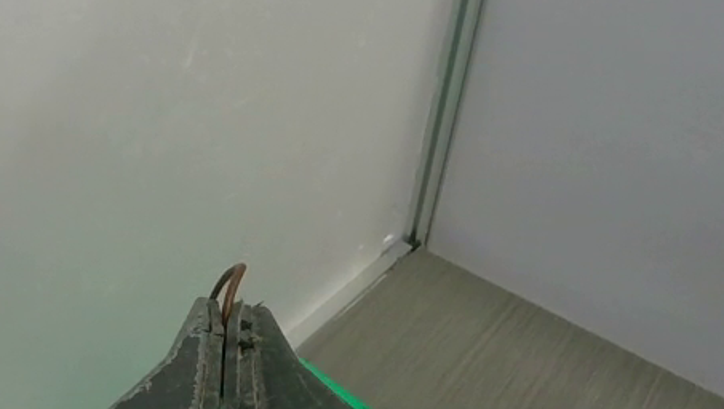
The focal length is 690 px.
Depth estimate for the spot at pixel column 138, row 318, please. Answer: 56.6cm.
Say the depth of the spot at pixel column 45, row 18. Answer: 38.4cm.
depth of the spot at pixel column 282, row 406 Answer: 8.6cm.
